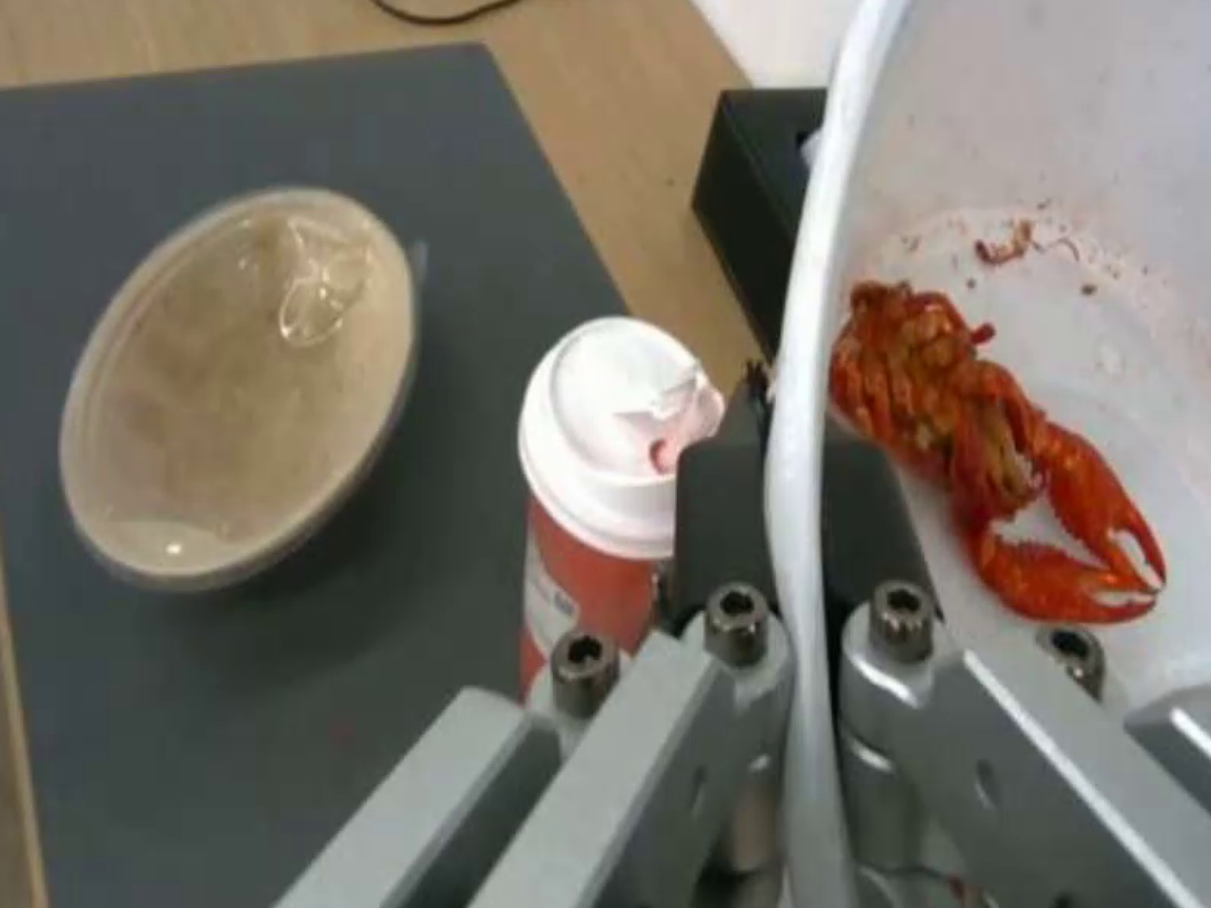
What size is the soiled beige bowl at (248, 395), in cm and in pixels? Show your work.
Real span ≈ 15.5 cm
Opposite edges: (117, 291), (356, 482)
Span in pixels = sqrt((356 - 117)^2 + (482 - 291)^2) = 306 px
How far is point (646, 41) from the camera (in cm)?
81.7
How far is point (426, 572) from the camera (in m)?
0.456
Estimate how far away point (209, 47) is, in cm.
61.8
